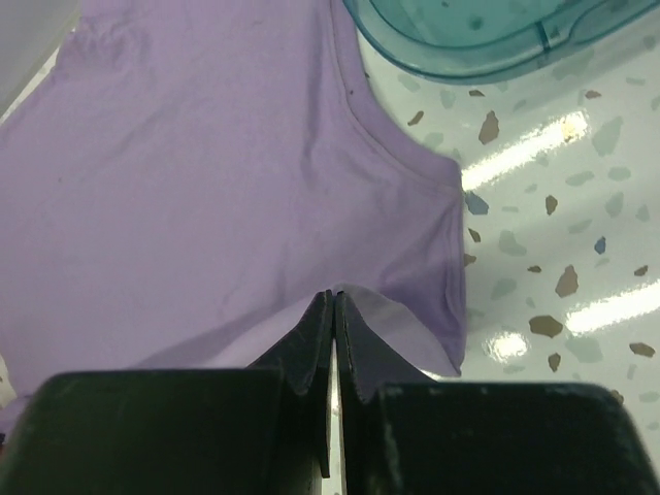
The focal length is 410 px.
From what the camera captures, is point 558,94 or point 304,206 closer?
point 558,94

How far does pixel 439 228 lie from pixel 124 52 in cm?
37.1

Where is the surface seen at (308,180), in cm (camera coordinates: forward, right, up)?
(34.9, -2.5, 6.3)

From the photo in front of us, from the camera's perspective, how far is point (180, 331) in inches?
16.97

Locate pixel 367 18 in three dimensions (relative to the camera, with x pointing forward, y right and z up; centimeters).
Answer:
(22.8, 1.7, 13.4)

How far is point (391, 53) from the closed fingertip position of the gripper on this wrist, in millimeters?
154

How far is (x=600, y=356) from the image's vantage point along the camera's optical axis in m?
0.272

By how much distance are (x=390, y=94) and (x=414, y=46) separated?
92 mm

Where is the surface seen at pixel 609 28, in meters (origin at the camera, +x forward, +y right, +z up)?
(0.195, 0.132, 0.110)

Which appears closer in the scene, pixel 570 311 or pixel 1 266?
pixel 570 311

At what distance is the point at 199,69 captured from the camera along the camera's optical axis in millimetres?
382

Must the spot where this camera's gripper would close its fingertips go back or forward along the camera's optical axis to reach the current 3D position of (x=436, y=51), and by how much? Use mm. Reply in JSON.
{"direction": "forward", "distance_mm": 67}

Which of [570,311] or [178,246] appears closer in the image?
[570,311]

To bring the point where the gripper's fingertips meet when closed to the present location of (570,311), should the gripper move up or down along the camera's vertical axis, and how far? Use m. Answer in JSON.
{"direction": "down", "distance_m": 0.022}

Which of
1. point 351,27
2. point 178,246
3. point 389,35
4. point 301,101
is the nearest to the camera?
point 389,35

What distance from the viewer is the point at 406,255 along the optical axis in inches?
12.62

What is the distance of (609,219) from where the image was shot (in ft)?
0.859

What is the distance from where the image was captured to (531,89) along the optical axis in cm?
27.2

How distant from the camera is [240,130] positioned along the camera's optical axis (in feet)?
1.216

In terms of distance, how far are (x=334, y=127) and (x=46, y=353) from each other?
1.643 feet

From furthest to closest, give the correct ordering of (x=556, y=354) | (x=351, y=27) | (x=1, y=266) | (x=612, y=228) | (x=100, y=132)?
(x=1, y=266) > (x=100, y=132) > (x=351, y=27) > (x=556, y=354) > (x=612, y=228)

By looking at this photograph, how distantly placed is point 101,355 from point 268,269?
276mm

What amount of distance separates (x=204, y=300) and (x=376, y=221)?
0.660 ft

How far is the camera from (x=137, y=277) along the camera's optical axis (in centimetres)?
45.0

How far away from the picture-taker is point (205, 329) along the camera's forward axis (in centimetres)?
41.6

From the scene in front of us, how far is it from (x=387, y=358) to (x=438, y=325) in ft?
0.786

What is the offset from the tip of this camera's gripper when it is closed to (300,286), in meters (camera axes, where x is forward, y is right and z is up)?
(0.214, -0.032, -0.011)
